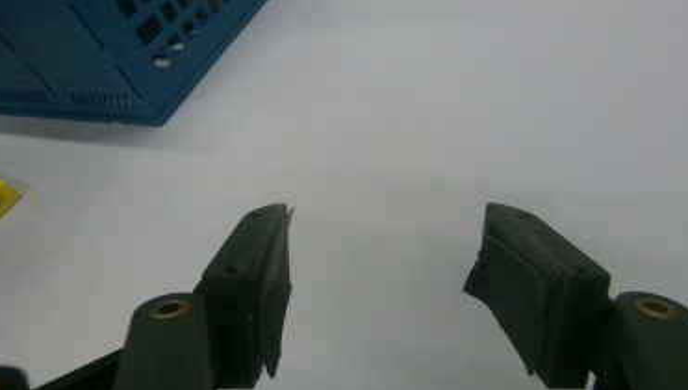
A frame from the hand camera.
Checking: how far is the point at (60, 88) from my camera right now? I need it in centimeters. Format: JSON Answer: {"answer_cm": 27.8}
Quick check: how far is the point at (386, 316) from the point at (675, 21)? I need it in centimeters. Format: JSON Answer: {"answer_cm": 23.3}
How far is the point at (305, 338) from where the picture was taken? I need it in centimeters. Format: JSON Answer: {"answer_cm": 15.7}
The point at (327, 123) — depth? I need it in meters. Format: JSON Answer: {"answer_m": 0.236}
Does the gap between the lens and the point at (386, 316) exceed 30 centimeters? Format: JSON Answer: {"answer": false}
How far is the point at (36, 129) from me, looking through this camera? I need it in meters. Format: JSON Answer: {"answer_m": 0.309}
